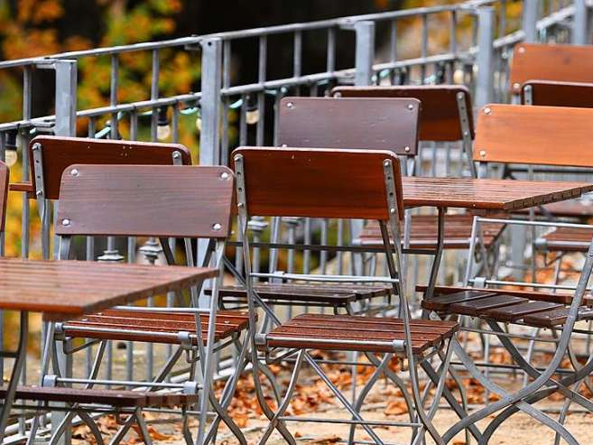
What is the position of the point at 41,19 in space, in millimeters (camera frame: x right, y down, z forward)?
(-2817, -2248, 36535)

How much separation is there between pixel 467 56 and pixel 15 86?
20.5 meters

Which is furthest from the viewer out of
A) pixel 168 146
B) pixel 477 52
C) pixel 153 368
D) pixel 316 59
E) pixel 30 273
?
pixel 316 59

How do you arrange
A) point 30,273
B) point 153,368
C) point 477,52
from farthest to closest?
point 477,52
point 153,368
point 30,273

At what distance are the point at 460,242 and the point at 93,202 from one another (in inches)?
154

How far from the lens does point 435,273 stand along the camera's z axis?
35.7ft

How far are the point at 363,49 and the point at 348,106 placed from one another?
9.34 ft

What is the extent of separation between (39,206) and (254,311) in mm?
766

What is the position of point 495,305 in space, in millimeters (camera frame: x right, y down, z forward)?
(639, 267, 10632)

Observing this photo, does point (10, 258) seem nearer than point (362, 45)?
Yes

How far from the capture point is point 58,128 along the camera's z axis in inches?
439

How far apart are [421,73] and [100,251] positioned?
2.96 metres

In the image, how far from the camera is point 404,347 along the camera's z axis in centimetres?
939

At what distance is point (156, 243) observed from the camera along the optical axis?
13035 millimetres

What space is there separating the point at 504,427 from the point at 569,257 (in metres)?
7.37

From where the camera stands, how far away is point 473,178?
39.4 feet

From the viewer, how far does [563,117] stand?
39.5ft

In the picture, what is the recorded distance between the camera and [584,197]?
16.1m

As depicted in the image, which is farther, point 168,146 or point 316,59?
point 316,59

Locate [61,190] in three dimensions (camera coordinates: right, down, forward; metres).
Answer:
(-0.65, -0.09, 9.21)

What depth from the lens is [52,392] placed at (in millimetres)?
8433

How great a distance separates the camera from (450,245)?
12779mm

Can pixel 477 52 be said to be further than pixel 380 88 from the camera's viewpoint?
Yes
